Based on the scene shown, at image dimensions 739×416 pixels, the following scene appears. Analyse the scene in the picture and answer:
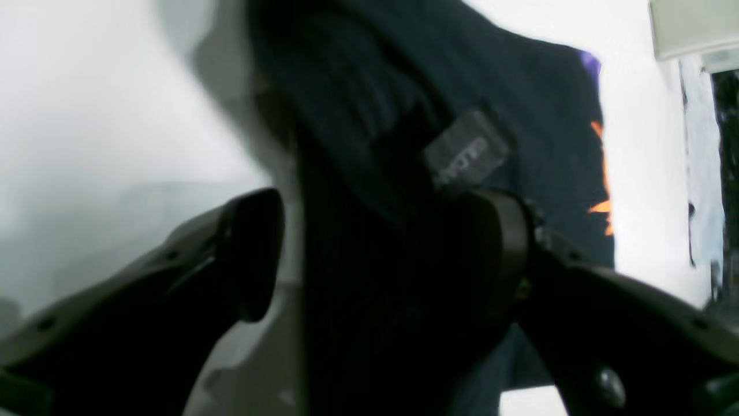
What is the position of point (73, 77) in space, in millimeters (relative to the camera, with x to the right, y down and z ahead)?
(-82, -36, 84)

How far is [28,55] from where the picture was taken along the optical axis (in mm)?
79

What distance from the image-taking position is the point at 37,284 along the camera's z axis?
79mm

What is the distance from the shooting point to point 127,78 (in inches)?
3.57

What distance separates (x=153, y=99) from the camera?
0.309ft

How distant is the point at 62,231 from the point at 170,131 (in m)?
0.039

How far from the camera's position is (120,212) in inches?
3.49

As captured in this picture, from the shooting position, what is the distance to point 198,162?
0.332ft

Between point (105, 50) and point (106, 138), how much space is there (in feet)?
0.083

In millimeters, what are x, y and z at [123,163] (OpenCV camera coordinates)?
(-72, -14, 89)

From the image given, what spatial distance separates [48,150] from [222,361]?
7.8 centimetres

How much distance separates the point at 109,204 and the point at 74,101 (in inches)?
1.13

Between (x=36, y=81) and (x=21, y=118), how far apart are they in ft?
0.034

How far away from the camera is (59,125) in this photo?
0.082 m

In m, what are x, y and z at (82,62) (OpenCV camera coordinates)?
(-0.081, -0.041, 0.085)

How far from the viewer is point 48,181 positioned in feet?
0.264

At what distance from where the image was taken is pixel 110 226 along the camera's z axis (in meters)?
0.087
